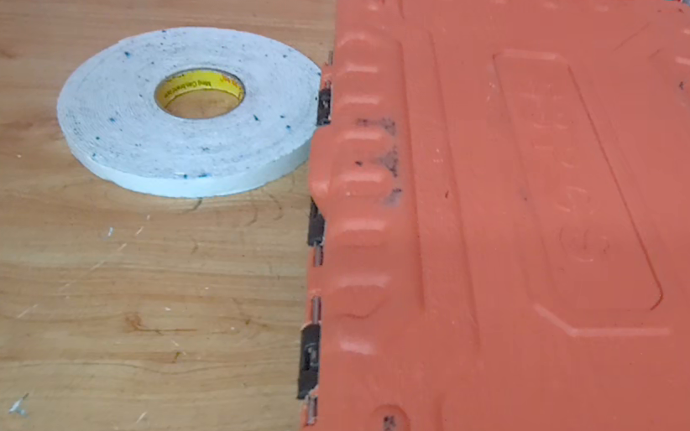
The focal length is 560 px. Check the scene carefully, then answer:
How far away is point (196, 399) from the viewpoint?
0.659 feet

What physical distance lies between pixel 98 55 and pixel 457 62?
19.4 centimetres

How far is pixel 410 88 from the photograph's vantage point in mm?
231

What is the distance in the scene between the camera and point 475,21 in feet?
0.896

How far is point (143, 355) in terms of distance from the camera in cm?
21.5

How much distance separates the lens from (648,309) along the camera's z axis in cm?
14.7

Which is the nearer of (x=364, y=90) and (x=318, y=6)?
(x=364, y=90)

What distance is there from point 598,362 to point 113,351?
16.7cm

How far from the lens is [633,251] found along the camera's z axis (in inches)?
6.48

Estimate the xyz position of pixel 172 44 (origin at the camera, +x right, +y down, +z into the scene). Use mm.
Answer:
(-87, -82, 352)

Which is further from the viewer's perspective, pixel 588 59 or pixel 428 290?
pixel 588 59

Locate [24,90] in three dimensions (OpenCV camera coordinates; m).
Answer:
(-0.152, -0.053, 0.335)

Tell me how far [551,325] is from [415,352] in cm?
3.9

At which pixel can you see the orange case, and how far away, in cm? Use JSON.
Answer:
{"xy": [595, 347], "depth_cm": 13.9}

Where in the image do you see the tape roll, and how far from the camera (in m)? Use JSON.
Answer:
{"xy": [194, 114], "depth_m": 0.322}

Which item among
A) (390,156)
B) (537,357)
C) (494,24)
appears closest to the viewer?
(537,357)

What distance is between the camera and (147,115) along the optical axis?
0.305m

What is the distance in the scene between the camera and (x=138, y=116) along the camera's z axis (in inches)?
11.99

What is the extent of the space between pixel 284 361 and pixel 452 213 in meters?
0.082
